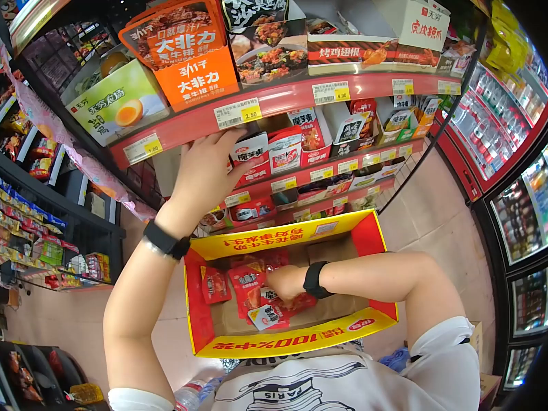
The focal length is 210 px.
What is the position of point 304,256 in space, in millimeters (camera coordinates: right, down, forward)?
(78, 125, 508)

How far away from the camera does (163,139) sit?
0.26 metres

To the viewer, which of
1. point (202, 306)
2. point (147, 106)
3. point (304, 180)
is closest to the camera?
point (147, 106)

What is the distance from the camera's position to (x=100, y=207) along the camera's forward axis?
1037mm

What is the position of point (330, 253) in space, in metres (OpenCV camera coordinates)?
(0.143, 0.120, 0.502)

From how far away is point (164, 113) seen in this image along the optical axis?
23.2cm

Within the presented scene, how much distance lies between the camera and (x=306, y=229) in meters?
0.36

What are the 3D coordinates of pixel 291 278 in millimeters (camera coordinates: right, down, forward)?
(32, 128, 352)

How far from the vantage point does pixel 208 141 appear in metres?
0.26

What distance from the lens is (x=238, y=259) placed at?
0.50 m

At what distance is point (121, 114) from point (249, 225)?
0.54 meters

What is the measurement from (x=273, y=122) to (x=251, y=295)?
44.8 centimetres

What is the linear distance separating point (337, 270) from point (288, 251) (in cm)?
23.7

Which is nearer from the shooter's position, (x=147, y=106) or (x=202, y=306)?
(x=147, y=106)

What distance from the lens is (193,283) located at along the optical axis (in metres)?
0.32

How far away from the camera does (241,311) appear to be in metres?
0.46

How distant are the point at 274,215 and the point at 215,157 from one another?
1.526ft

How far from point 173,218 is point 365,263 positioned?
0.889 feet

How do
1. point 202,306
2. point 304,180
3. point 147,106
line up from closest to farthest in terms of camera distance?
point 147,106 < point 202,306 < point 304,180

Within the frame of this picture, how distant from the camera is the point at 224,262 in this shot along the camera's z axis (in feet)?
1.61

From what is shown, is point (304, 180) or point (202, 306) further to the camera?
point (304, 180)

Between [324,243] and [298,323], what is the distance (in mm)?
213
